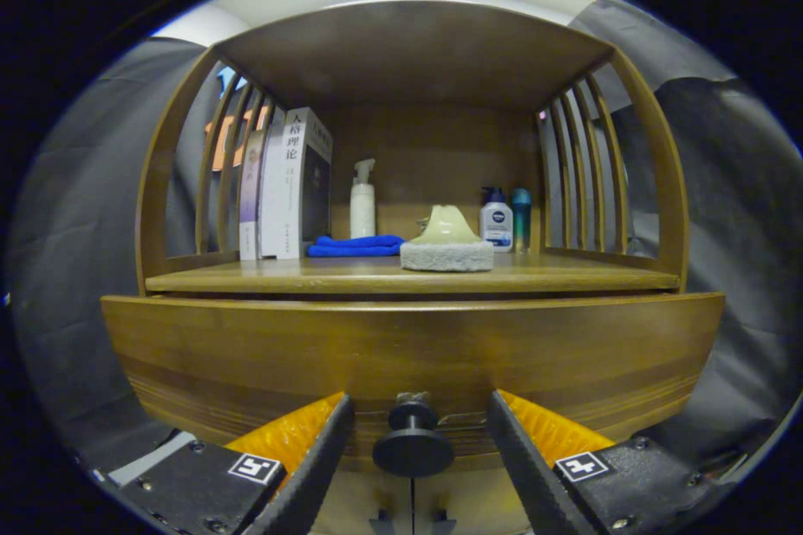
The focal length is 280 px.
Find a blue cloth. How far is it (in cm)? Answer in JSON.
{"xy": [369, 246], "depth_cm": 37.8}
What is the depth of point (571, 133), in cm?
33.5
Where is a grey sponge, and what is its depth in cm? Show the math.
Pixel: (424, 257)
Edge pixels: (401, 257), (492, 256)
Apparent size = √((492 - 401)² + (257 - 256)²) = 91 px
Actual size ≈ 6.7 cm
Depth = focal length × actual size / apparent size = 280 × 6.7 / 91 = 20.6 cm
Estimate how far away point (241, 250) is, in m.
0.350
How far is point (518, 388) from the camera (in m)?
0.155
